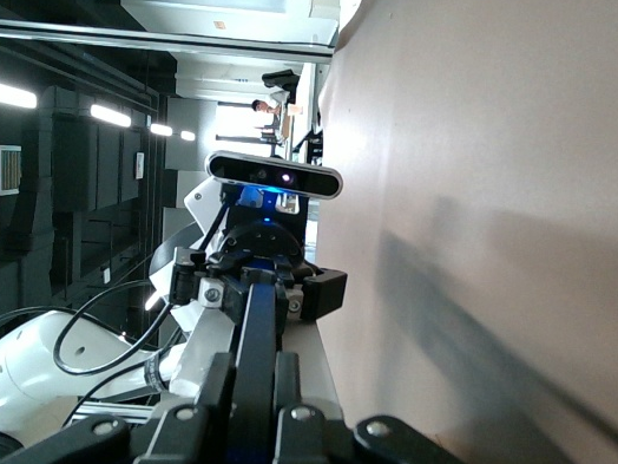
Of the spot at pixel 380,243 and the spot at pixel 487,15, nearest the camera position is the spot at pixel 487,15.
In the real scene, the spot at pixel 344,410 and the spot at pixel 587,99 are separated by 27.2 inches, point to point.
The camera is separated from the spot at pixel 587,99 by 9.1 inches.
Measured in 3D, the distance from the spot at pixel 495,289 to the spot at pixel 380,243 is 12.9 inches.
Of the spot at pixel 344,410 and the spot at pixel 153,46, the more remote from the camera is the spot at pixel 153,46.
